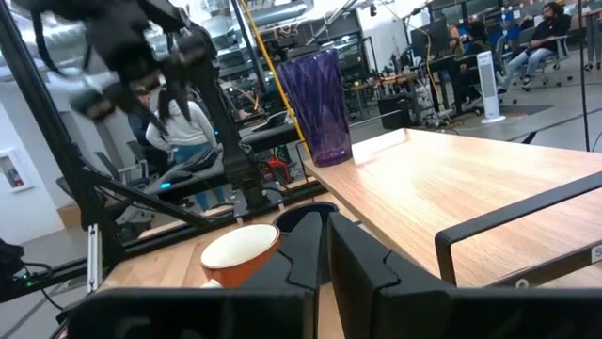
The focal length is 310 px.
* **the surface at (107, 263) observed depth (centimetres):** 71.0
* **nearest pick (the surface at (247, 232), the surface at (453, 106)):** surface at (247, 232)
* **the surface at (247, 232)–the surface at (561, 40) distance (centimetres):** 498.4
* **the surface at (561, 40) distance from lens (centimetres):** 372.4
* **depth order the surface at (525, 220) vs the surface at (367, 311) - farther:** surface at (525, 220)
